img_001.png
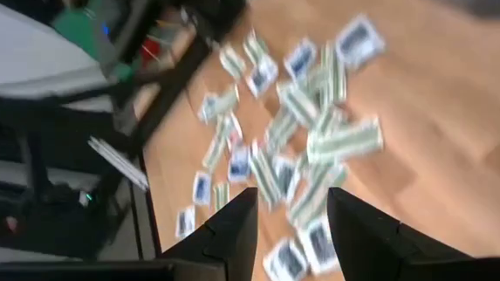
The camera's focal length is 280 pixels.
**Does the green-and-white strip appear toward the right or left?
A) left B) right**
B

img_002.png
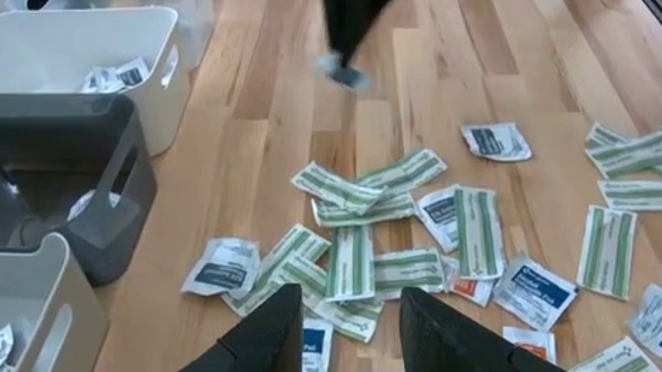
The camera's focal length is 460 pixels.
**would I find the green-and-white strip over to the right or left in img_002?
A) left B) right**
B

